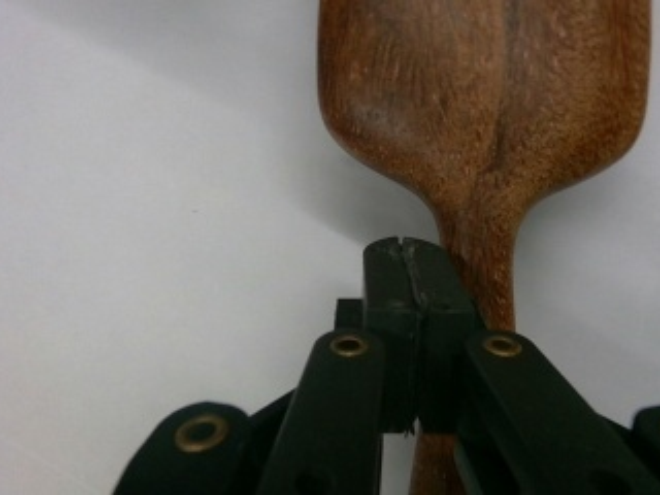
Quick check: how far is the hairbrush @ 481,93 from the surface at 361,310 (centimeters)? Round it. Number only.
5
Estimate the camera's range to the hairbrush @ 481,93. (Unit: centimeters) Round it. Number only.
8
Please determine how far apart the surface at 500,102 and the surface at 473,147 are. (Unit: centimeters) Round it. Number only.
1
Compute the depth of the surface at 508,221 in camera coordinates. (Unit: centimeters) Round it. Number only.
9
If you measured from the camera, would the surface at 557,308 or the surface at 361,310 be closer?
surface at 361,310
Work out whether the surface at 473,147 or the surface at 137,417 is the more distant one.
surface at 137,417
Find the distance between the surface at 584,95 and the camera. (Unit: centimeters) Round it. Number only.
8
